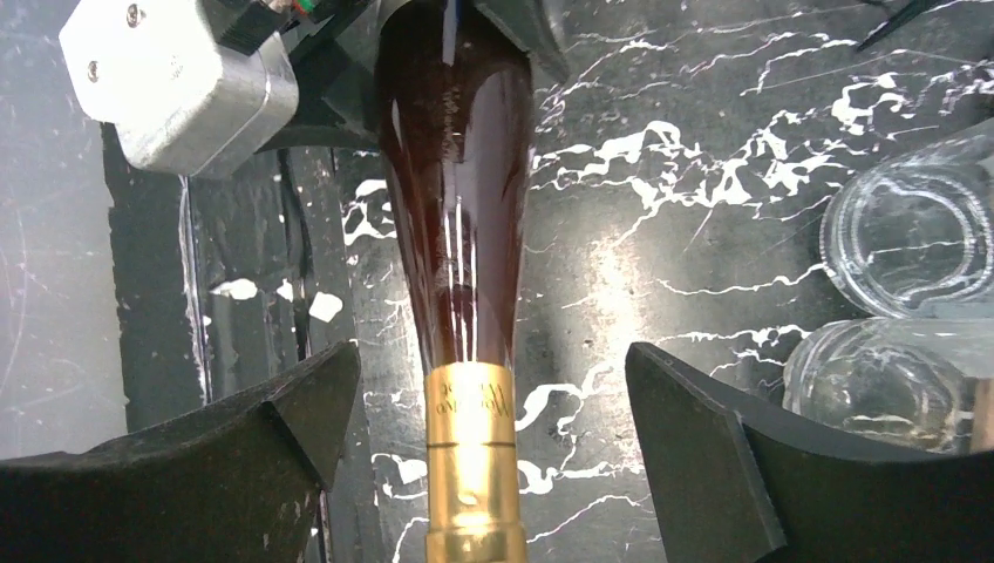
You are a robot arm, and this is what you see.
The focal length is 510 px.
Moving forward 2 inches along where it's aimed, does the hand stay short of the amber bottle seen at (454, 73)? Answer in JSON.
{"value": true}
For alignment with the amber bottle seen at (454, 73), is a left correction of the hand required? Answer in JSON.
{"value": true}
State the lateral offset of the gold foil seen at (474, 509) with respect to the gripper tips. Measure in inches. Answer in JSON. Count right as positive.
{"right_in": -0.2}
